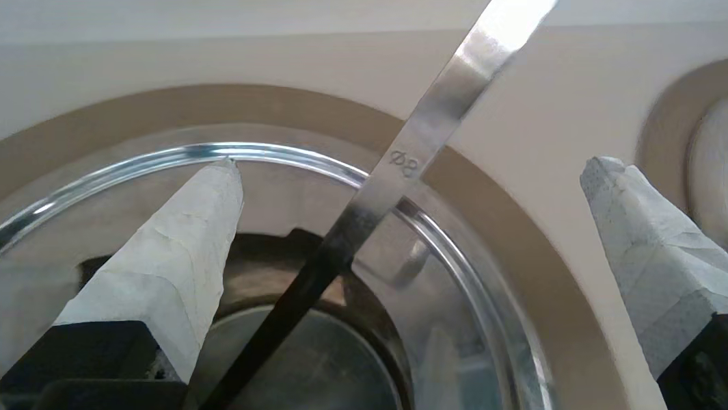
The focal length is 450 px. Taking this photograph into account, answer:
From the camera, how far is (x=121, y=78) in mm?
238

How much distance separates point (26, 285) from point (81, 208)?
1.46 inches

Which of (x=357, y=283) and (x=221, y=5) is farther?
(x=221, y=5)

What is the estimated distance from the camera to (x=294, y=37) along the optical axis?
0.262m

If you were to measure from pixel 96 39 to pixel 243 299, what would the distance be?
18.2 centimetres

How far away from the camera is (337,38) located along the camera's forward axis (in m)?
0.264

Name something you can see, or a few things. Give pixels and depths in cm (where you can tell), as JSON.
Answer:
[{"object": "thin hooked handle", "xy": [456, 82]}, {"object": "stainless lid", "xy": [456, 348], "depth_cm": 17.4}]

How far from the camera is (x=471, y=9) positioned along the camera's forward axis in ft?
0.907

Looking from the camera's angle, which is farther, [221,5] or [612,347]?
[221,5]

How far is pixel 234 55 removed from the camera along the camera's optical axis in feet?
0.830

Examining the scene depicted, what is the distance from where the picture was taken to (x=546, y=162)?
0.224 m

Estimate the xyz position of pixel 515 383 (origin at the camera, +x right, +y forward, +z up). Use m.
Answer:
(0.057, 0.167, -0.068)

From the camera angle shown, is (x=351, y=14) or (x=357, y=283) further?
(x=351, y=14)

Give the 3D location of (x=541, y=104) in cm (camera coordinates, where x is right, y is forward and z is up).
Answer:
(10.0, 24.5, 5.6)

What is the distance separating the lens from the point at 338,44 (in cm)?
26.2

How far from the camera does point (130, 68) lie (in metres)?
0.242

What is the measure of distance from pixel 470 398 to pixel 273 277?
0.090 meters

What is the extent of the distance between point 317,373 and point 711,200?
21.0 cm
